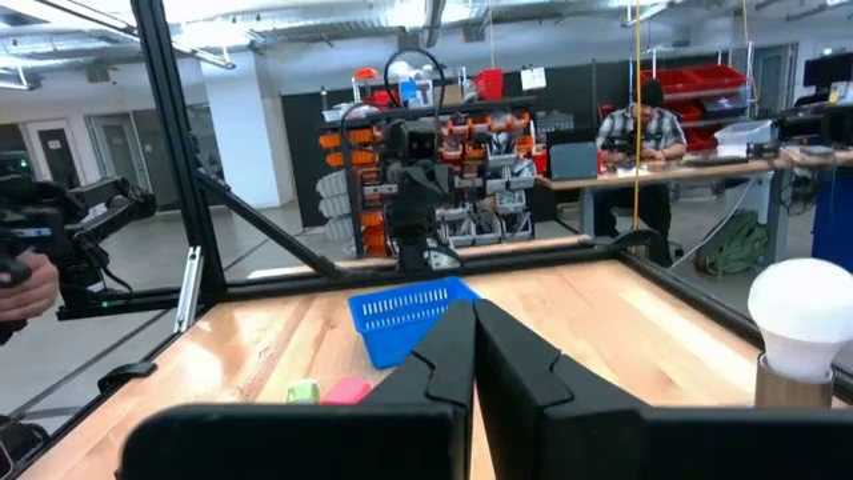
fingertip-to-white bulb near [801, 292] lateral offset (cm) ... right: 22
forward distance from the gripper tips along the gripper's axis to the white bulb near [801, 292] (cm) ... 14
